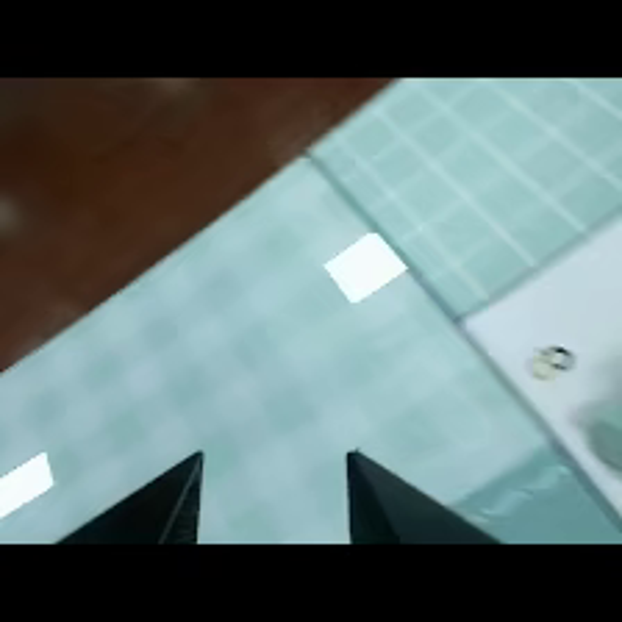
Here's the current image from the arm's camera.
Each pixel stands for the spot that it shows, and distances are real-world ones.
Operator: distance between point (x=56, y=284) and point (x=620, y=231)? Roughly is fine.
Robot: 22 inches
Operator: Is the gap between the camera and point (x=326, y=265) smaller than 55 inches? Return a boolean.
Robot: true
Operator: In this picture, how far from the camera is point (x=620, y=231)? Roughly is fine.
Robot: 20 inches
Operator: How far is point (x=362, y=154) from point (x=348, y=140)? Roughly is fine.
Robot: 1 inch
